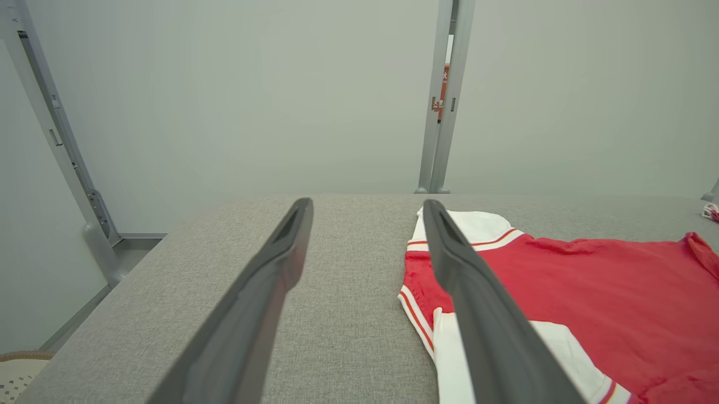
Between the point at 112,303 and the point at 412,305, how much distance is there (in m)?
0.325

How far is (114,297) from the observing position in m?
0.299

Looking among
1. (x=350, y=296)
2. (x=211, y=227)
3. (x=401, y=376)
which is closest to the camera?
(x=401, y=376)

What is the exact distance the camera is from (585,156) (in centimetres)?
79.1

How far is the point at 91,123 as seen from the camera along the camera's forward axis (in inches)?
27.91

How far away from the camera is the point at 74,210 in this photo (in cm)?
57.7

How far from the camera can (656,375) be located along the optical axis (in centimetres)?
20.8

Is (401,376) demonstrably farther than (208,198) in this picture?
No

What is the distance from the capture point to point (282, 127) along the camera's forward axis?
73.2 cm

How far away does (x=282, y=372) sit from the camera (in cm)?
21.6

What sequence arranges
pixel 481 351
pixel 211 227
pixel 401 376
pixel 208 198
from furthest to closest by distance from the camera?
pixel 208 198, pixel 211 227, pixel 401 376, pixel 481 351

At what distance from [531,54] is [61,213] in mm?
1136

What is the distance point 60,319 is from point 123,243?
1.274 ft

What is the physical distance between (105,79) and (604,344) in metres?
1.052

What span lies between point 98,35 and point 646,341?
1095mm

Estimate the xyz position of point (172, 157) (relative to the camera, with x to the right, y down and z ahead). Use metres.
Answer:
(-0.525, -0.100, 0.759)

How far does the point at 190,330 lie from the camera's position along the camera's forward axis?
251 mm

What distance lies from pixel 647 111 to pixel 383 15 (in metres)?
0.788

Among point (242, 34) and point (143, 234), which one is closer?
point (242, 34)

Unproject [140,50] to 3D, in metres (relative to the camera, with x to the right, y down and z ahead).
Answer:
(-0.530, -0.348, 0.637)

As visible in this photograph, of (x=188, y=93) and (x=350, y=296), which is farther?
(x=188, y=93)

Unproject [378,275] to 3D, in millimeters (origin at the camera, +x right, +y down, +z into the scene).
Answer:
(22, 93, 308)

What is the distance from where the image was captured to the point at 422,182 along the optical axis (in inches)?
32.27
